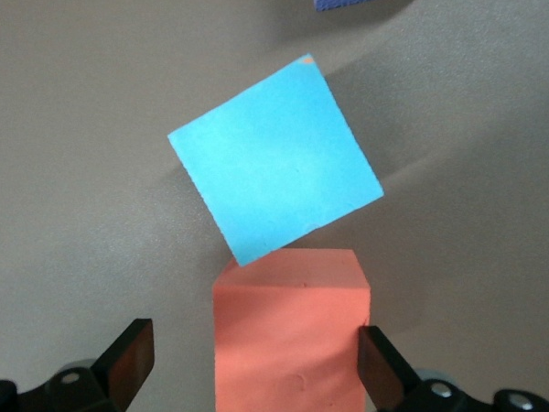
Input: Which is farther away in this picture, the spot at pixel (321, 395) or the spot at pixel (210, 6)?
Output: the spot at pixel (210, 6)
Input: Say the depth of the spot at pixel (129, 287). Measure in inches.
Output: about 8.2 inches
Input: Estimate the distance that separates the spot at pixel (210, 6) and the spot at pixel (101, 134). Measure in inches.
Output: about 3.6 inches
Input: How far into the scene is the spot at pixel (348, 390), counting from the camera? Measure in inches.
Output: about 5.6 inches
Input: distance from the spot at pixel (129, 287) to the spot at pixel (348, 390)? Measure in inches.
Output: about 5.3 inches
